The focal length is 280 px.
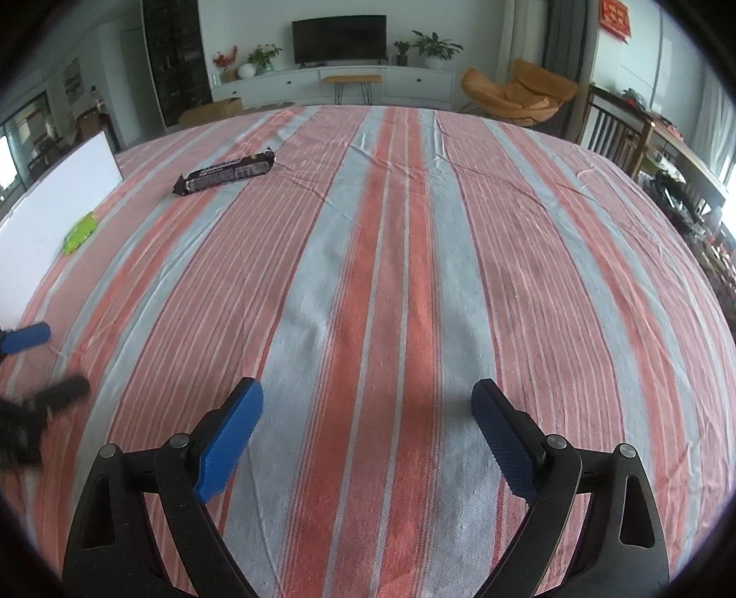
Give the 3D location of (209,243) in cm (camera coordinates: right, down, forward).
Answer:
(-11.3, -4.5, 18.2)

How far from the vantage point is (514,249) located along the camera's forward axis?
173 mm

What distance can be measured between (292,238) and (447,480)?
16.4 cm

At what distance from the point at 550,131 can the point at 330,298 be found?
2469 millimetres

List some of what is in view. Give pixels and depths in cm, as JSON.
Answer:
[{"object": "striped cloth", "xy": [414, 275], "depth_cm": 15.8}, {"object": "dark bar", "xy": [226, 172], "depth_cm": 22.8}]

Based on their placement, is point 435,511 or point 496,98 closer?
point 435,511

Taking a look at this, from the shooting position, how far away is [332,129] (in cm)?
32.1

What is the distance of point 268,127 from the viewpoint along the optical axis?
0.347 metres

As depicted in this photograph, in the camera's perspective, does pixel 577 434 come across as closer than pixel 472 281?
Yes

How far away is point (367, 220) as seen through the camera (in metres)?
0.191

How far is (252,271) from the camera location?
163mm

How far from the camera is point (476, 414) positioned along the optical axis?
10.4cm

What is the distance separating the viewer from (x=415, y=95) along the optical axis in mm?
1952

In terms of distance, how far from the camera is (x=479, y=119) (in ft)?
1.246

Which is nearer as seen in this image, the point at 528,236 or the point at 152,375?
the point at 152,375

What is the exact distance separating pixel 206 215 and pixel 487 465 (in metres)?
0.257

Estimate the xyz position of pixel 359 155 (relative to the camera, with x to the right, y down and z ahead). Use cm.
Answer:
(-0.6, -15.1, 26.0)

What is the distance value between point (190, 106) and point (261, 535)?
353.0 centimetres
